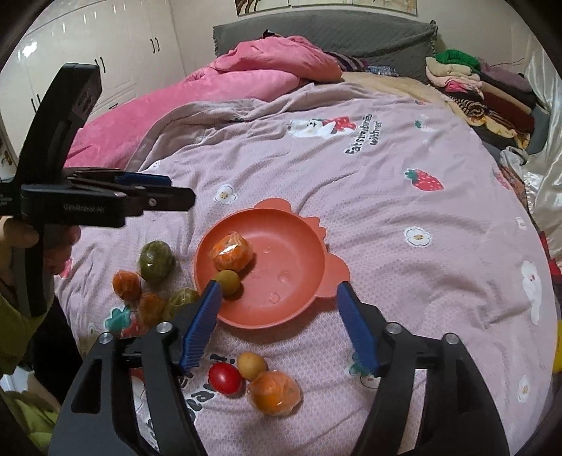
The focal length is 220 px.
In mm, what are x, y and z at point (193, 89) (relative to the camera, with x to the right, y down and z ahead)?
(-235, -391, 469)

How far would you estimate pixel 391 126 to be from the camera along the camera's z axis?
0.43 m

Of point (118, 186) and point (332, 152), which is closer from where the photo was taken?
point (118, 186)

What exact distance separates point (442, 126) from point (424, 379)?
663 mm

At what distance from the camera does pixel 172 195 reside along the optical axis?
0.15 metres

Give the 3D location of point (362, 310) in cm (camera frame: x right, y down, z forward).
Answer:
(3.9, 3.6, 8.9)

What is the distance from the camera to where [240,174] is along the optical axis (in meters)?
0.32

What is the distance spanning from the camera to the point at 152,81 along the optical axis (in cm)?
176.3

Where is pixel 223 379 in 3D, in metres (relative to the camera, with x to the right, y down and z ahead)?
(-0.046, 0.124, 0.145)

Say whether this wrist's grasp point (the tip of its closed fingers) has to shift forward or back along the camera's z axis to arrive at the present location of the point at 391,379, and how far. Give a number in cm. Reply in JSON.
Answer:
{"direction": "back", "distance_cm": 8.0}

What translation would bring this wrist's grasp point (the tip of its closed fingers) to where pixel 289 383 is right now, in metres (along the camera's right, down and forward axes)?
(0.008, 0.080, 0.004)

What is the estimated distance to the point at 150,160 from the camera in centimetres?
39.5

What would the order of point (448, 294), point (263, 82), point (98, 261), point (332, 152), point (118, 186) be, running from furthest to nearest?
point (263, 82) → point (332, 152) → point (98, 261) → point (448, 294) → point (118, 186)

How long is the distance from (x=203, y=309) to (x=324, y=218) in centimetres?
19.6

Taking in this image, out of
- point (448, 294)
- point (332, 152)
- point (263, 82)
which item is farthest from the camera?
point (263, 82)

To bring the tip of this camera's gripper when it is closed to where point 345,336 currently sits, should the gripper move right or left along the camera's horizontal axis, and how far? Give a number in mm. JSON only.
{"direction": "right", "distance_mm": 57}

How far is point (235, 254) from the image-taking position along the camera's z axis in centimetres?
21.7

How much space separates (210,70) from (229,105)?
23.72 inches

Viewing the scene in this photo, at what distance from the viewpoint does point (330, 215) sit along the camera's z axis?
25.9 cm

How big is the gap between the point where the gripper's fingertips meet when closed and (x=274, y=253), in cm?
11.0

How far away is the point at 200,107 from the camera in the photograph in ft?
1.38

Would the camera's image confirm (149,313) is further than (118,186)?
Yes

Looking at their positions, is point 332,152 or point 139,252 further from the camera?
point 332,152

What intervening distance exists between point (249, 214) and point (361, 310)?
0.20m

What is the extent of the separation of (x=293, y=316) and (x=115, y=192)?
15.4 centimetres

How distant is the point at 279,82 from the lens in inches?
25.97

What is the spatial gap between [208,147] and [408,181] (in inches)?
15.40
